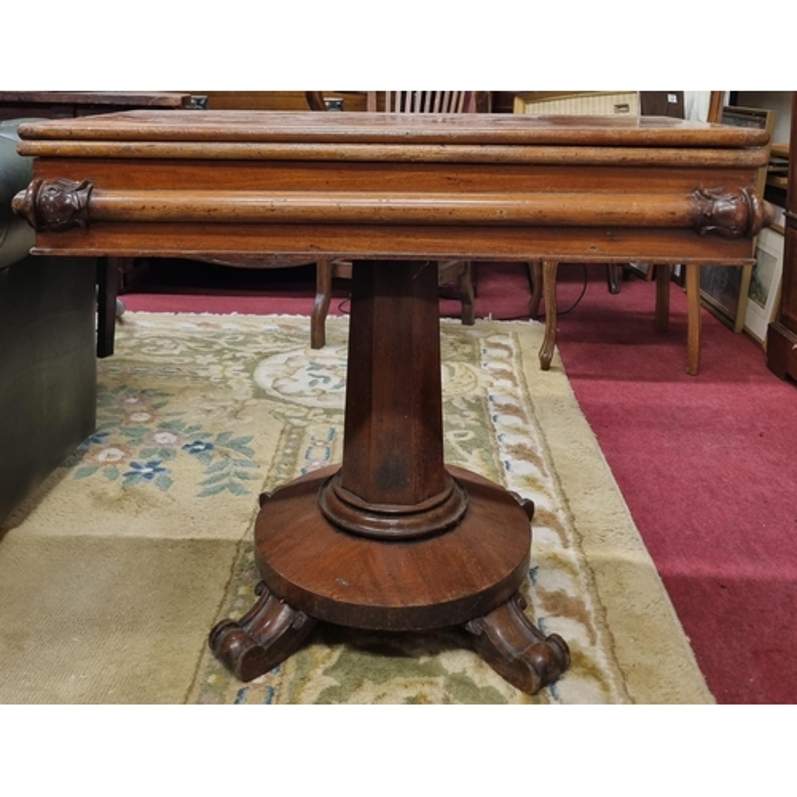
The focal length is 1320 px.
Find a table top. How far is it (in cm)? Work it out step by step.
Location: (397, 187)
Edges: (15, 200), (754, 193)
Span in pixels = √((754 - 15)² + (200 - 193)²) = 739 px
True span ≈ 91.5 cm
Distance = focal length · true span / span in pixels = 1320 · 91.5 / 739 = 163.4 cm
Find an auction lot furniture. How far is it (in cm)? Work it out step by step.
Location: (391, 239)
Edges: (372, 118), (423, 628)
Span in pixels = √((423 - 372)² + (628 - 118)²) = 513 px
True span ≈ 63.9 cm
Distance = focal length · true span / span in pixels = 1320 · 63.9 / 513 = 164.4 cm
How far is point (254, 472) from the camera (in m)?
2.445
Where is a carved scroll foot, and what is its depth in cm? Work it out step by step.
Location: (260, 636)
Edges: (220, 659), (303, 612)
Span in pixels = √((303 - 220)² + (659 - 612)²) = 95 px
True span ≈ 13.8 cm
Distance = focal length · true span / span in pixels = 1320 · 13.8 / 95 = 191.7 cm
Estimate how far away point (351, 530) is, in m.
1.968
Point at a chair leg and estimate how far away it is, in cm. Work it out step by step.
Location: (692, 319)
Edges: (692, 263), (694, 375)
Span in pixels = √((694 - 692)² + (375 - 263)²) = 112 px
True span ≈ 25.4 cm
Distance = focal length · true span / span in pixels = 1320 · 25.4 / 112 = 299.4 cm
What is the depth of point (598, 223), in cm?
162.8
